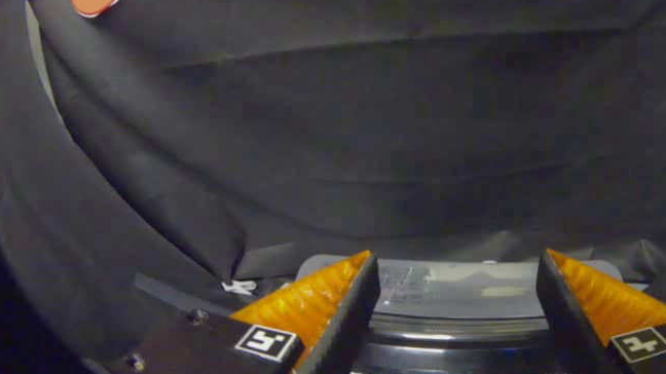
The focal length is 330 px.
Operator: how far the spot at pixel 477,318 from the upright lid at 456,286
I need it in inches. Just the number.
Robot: 1.7
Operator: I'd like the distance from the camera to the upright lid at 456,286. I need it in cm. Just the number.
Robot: 28.9
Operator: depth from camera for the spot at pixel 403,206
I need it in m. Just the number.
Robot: 0.683
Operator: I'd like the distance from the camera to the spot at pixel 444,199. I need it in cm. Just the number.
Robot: 64.2
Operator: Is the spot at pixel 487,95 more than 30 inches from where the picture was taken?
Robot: no
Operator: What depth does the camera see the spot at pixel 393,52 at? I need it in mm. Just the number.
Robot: 384
